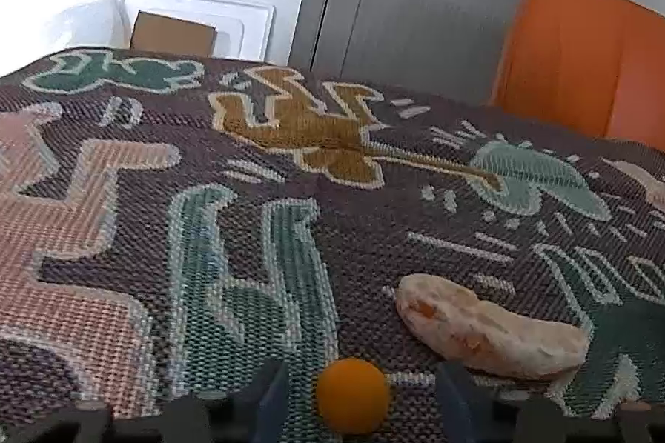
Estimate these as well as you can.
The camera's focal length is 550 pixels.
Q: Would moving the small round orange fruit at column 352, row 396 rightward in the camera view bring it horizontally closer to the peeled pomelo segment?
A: yes
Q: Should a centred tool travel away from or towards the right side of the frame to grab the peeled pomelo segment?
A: towards
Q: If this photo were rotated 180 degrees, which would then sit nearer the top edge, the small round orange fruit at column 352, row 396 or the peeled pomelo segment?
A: the small round orange fruit
